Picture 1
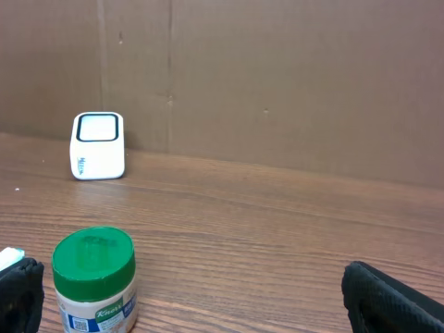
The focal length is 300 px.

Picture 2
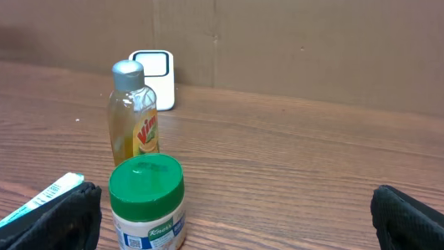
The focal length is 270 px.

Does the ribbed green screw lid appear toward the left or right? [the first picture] left
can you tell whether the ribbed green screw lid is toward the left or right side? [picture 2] left
